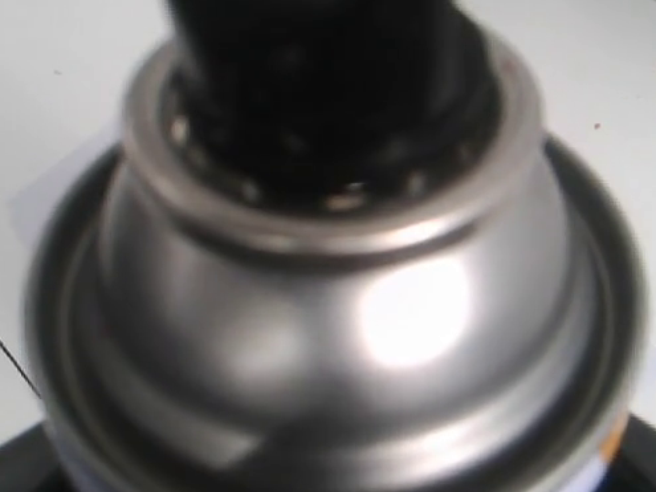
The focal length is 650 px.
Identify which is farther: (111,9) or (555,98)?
(111,9)

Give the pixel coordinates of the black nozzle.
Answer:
(309,61)

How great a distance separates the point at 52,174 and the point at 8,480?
35.6cm

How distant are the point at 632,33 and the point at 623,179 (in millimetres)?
91

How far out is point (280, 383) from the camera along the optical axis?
0.223ft

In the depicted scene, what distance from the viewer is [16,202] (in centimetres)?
39.6

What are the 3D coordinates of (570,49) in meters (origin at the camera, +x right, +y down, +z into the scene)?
(0.141, -0.114, 0.382)

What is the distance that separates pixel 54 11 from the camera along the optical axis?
1.421 ft

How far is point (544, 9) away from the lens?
39.1 centimetres

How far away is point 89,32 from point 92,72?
3.0cm

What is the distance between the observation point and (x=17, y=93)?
0.418m

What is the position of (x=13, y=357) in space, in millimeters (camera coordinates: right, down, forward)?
(-175, 62, 368)

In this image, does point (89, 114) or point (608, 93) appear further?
point (89, 114)

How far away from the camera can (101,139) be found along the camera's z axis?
0.401m

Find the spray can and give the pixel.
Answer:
(334,313)

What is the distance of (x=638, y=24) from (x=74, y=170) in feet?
1.126

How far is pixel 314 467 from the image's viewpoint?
6.8 cm

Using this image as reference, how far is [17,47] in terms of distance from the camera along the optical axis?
428 mm
